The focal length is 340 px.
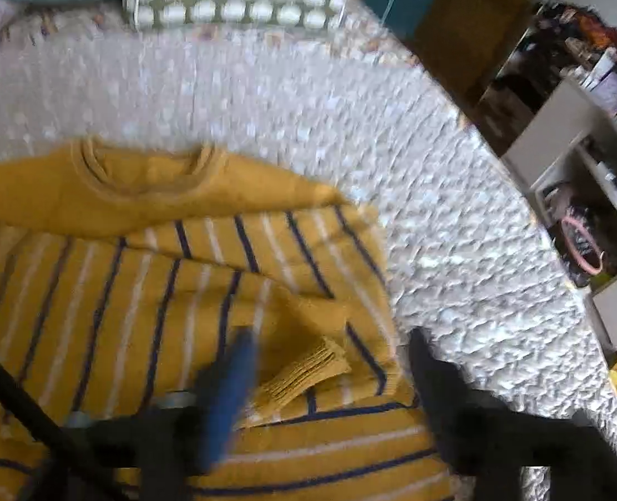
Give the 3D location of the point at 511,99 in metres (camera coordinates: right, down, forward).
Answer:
(1.322, -1.004, 1.803)

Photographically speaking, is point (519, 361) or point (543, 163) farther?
point (543, 163)

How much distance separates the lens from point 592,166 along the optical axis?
3.571 ft

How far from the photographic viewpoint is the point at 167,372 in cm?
17.1

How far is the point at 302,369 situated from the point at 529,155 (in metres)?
1.783

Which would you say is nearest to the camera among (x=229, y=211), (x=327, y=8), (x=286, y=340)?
(x=286, y=340)

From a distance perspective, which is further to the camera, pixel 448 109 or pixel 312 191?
pixel 448 109

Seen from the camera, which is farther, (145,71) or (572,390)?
(145,71)

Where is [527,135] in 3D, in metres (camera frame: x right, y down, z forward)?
(1.123, -0.599, 1.431)

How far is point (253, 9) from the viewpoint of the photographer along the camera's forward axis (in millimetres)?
492

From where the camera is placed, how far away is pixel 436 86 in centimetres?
63.5

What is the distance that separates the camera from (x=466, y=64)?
220.0cm

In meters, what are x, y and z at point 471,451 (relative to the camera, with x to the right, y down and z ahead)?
(0.038, 0.049, 0.065)

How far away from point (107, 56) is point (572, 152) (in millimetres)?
1796

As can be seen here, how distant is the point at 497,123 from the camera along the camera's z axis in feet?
6.322

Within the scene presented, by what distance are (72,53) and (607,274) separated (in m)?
1.970

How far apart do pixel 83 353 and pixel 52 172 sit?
0.562ft

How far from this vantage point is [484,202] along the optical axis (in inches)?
15.71

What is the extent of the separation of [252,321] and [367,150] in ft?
0.878

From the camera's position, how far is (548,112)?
1.288m

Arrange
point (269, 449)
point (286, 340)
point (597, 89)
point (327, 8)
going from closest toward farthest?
point (269, 449), point (286, 340), point (327, 8), point (597, 89)

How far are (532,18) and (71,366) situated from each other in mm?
2532

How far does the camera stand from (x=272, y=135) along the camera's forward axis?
352 millimetres
